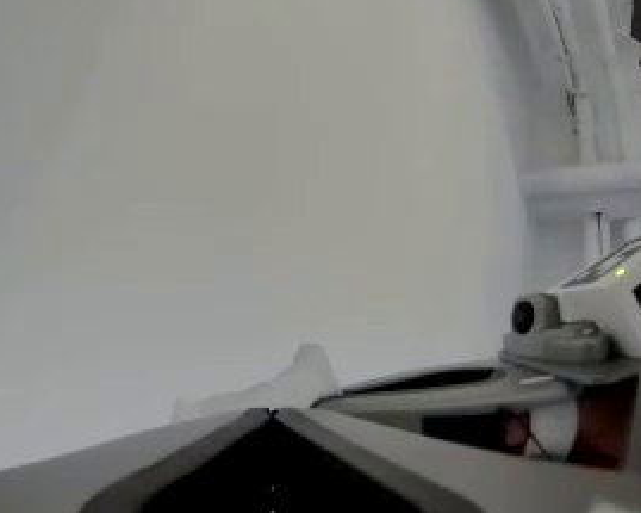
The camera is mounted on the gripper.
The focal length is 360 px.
> Quick sanity check: the spot at pixel (215, 387) more than 100cm out from the camera? (Y/N)
N
> Estimate how far from the lens the spot at pixel (122, 306) is. (Unit: centimetres)
Somewhere near 41.1cm.
> between the spot at pixel (573, 115) and the spot at pixel (465, 108) which is further from camera
Probably the spot at pixel (573, 115).
> please estimate depth for the spot at pixel (79, 220)
(Unit: centimetres)
It's about 36.5cm away.
> From the camera, how far is the spot at pixel (125, 137)? (Unit: centimetres)
Roughly 39.7cm.
> i need the depth for the spot at pixel (453, 318)
(Unit: centimetres)
About 115.4cm.
